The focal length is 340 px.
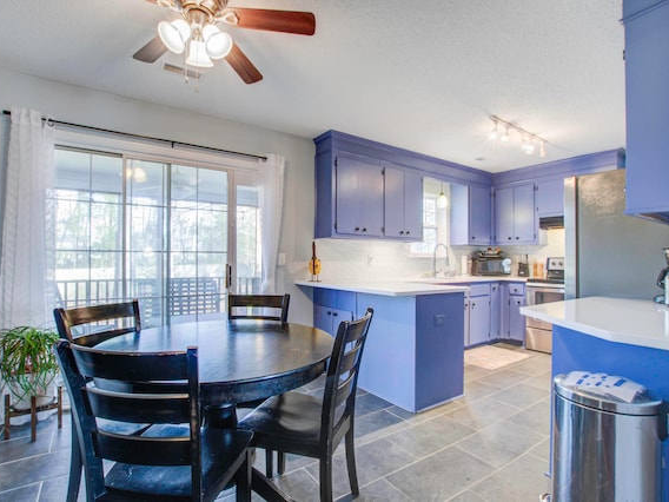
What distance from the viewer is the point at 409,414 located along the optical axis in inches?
104

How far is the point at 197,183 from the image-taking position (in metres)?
3.19

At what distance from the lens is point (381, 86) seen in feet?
8.73

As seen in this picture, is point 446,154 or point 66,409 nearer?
point 66,409

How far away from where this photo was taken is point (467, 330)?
452 centimetres

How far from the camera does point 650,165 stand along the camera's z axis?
1.43 m

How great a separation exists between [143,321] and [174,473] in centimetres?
210

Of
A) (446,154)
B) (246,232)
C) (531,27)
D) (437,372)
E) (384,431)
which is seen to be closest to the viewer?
(531,27)

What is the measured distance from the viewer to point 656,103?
1.42 metres

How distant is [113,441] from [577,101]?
374 centimetres

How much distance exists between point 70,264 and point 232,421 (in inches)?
80.6

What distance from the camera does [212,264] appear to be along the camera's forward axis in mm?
3238

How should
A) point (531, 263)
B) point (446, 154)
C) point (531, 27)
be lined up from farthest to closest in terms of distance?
1. point (531, 263)
2. point (446, 154)
3. point (531, 27)

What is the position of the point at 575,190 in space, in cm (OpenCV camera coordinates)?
(163, -41, 240)

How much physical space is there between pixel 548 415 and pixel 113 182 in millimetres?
3884

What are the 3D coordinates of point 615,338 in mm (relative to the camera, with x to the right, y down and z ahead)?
(907, 284, 1152)

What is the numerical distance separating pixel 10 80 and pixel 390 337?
11.2 feet

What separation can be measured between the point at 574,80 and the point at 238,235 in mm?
3015

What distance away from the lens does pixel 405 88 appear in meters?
2.70

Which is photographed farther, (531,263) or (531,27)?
(531,263)

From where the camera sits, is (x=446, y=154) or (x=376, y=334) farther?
(x=446, y=154)

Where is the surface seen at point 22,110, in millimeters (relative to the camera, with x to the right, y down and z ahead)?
(-2197, -992, 2343)

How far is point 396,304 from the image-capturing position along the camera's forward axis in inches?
109
